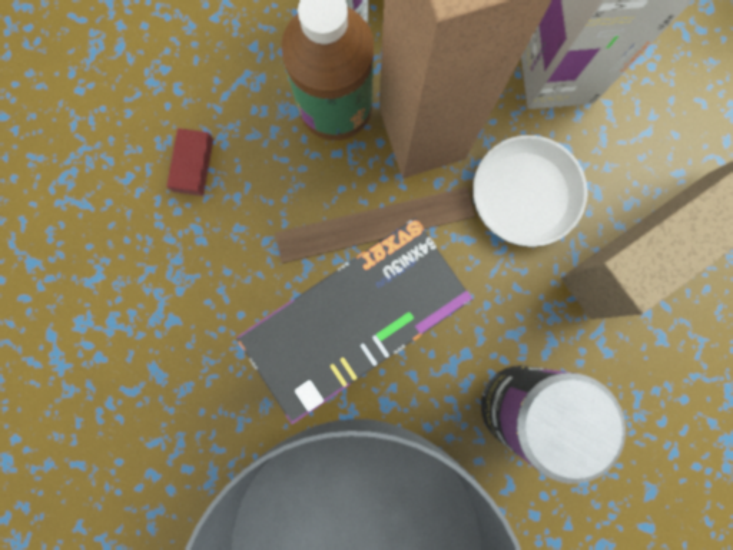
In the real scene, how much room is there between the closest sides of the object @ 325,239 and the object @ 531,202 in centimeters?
0.5 cm
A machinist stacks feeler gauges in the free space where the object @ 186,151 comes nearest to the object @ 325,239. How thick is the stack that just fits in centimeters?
7.0 cm
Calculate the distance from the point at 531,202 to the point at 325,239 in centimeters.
17.8 cm
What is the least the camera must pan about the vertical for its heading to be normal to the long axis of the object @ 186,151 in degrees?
82 degrees
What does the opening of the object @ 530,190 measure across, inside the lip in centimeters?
8.9 cm
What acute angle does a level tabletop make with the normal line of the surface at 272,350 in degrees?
90 degrees
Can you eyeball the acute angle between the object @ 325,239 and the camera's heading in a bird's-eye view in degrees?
77 degrees
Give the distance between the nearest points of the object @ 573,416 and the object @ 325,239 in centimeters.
12.8 cm
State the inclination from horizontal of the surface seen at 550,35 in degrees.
90 degrees
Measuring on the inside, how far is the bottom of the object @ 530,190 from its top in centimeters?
1.5 cm
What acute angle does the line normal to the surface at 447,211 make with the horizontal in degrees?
90 degrees
